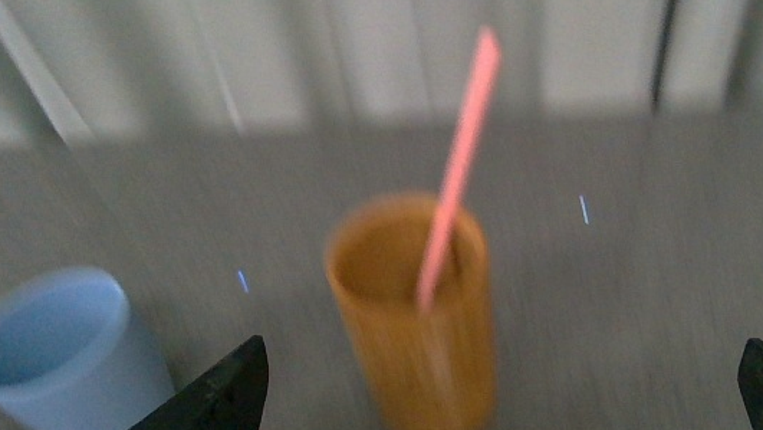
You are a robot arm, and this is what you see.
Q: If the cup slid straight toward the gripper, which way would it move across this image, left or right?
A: right
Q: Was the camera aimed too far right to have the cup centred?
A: yes
